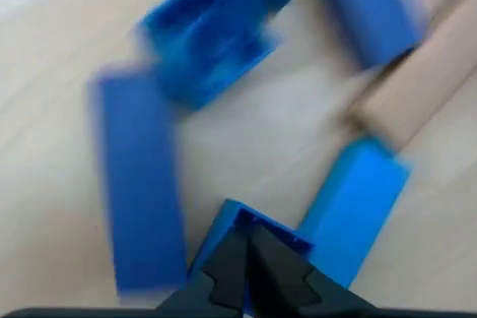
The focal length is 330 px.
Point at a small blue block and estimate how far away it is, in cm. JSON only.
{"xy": [349, 210], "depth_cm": 11.4}
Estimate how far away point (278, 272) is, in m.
0.073
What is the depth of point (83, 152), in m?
0.113
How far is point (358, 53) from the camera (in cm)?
12.4
